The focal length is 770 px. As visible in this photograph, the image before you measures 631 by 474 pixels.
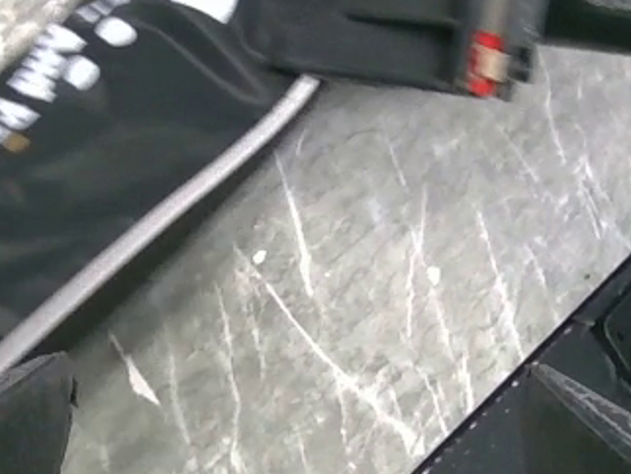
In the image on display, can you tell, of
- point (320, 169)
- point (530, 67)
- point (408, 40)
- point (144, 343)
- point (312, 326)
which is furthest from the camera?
point (320, 169)

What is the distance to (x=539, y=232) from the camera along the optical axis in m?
0.482

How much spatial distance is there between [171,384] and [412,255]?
0.516 ft

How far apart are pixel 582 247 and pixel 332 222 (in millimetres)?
188

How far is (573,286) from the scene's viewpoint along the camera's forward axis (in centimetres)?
48.1

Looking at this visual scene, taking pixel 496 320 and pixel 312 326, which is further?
pixel 496 320

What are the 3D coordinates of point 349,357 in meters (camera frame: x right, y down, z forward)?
(0.017, 0.062, 0.387)

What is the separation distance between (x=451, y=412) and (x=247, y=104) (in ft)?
0.680

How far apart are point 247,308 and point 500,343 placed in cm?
15.7

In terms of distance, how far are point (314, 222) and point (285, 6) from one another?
136 millimetres

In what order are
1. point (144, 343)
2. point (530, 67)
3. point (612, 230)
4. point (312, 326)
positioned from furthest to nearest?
point (612, 230) > point (312, 326) > point (144, 343) > point (530, 67)

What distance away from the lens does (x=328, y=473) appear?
361mm

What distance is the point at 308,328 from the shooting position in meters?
0.382

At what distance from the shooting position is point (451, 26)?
10.54 inches

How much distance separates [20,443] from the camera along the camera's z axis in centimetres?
12.1

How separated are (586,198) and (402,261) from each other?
0.167 meters

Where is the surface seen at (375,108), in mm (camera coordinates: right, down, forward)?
(35, -74, 450)

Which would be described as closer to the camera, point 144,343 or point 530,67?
point 530,67

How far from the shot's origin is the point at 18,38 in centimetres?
35.9

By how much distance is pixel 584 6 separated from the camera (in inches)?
10.09

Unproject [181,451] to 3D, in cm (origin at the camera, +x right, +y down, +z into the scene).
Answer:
(-5.9, 9.4, 33.1)

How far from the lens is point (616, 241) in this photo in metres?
0.515

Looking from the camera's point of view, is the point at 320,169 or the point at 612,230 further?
the point at 612,230
